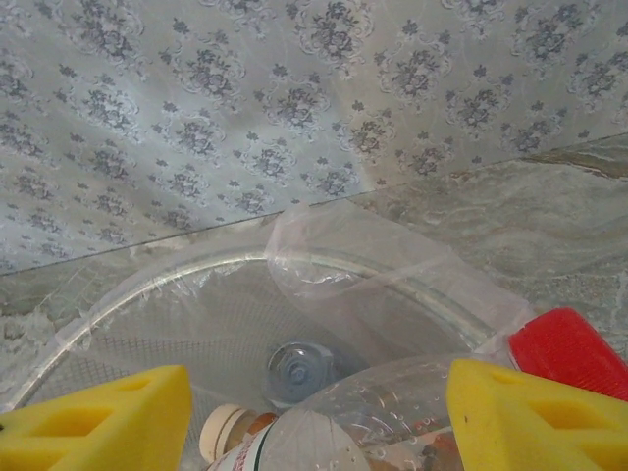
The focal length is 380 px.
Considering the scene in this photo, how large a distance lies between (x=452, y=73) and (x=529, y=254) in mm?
204

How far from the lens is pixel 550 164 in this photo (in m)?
0.44

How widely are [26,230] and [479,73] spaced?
0.62 m

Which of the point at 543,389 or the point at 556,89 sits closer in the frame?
the point at 543,389

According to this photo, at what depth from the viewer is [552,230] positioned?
40.7 centimetres

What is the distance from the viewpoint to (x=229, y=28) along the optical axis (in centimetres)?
30.7

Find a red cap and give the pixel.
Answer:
[564,348]

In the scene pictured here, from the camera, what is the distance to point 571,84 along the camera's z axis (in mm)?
369

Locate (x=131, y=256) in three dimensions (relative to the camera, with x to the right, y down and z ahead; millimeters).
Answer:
(-282, 32, 587)

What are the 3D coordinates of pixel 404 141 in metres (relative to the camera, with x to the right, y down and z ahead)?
(0.100, -0.105, 0.428)

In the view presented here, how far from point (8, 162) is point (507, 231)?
1.850 feet

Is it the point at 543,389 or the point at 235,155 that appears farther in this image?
the point at 235,155

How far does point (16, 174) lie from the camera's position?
446mm

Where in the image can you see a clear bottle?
(392, 417)

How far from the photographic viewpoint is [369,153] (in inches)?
17.38

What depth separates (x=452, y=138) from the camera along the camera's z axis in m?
0.43

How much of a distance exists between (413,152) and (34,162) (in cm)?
43.1

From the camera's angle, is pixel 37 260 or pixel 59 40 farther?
pixel 37 260

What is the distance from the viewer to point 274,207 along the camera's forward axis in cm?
52.8
